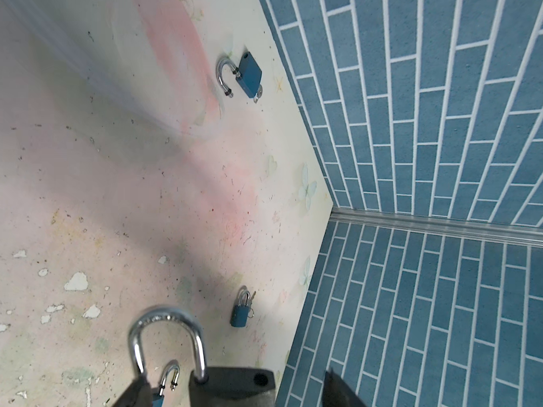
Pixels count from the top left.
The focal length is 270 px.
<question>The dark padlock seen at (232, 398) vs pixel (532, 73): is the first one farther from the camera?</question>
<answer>no</answer>
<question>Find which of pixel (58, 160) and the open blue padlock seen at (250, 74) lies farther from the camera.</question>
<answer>the open blue padlock seen at (250, 74)</answer>
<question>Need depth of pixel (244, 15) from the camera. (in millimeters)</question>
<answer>426 millimeters</answer>
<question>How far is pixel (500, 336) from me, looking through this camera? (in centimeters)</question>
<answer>65.0 centimeters</answer>
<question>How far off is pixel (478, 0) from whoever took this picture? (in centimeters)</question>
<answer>39.1 centimeters</answer>
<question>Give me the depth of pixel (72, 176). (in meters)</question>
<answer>0.225 meters</answer>
